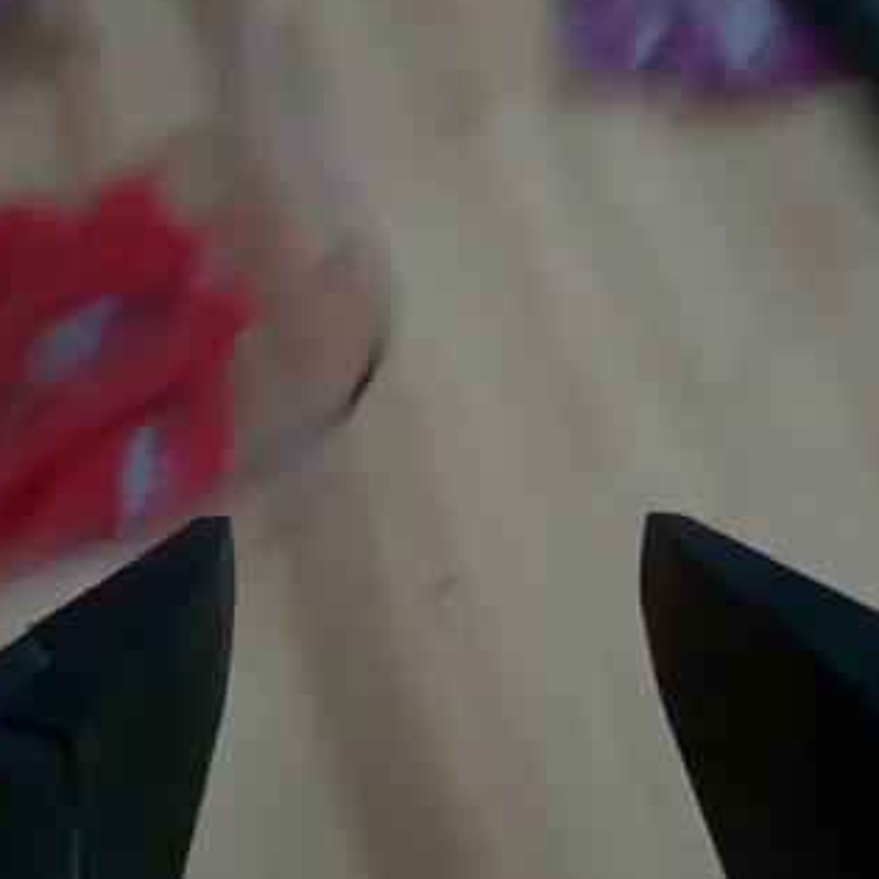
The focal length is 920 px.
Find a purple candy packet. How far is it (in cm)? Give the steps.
Location: (673, 12)
Edges: (562, 8), (791, 8)
Span in pixels = 791 - 562 = 229 px
True span ≈ 9.8 cm
Depth = focal length * true span / span in pixels = 920 * 9.8 / 229 = 39.4 cm
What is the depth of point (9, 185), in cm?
33.3
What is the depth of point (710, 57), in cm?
36.3
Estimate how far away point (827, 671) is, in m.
0.069
